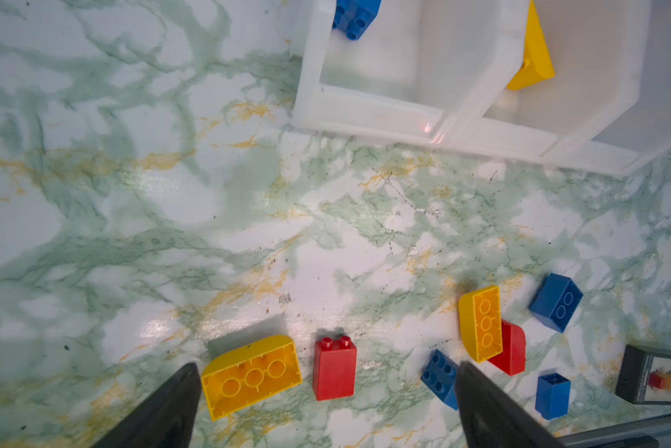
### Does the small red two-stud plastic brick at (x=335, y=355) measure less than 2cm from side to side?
no

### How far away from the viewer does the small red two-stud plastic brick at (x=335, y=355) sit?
21.5cm

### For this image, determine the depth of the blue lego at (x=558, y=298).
28.1cm

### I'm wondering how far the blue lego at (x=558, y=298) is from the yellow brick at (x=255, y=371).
30.7cm

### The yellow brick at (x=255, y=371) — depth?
19.2cm

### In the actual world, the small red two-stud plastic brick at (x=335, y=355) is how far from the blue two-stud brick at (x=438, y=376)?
10.7cm

